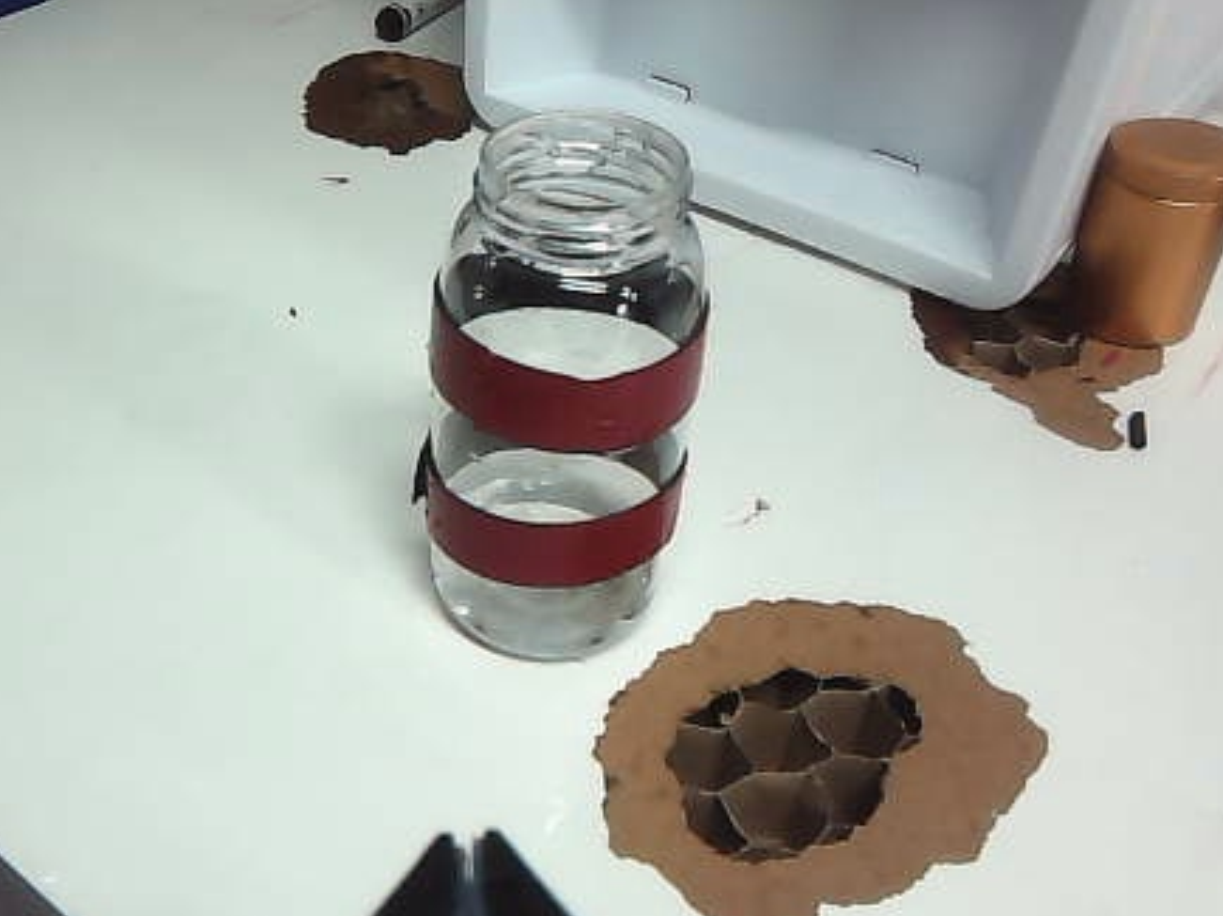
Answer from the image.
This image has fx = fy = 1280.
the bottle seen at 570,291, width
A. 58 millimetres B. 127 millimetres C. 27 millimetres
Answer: A
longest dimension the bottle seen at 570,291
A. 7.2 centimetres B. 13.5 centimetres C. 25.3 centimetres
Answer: B
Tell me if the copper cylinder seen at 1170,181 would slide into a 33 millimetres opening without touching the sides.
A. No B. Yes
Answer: A
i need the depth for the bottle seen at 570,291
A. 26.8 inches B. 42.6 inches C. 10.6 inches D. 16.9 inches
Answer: C
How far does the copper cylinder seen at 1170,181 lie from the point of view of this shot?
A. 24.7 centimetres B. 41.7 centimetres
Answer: B
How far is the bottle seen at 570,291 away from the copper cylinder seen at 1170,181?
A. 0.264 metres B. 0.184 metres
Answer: A
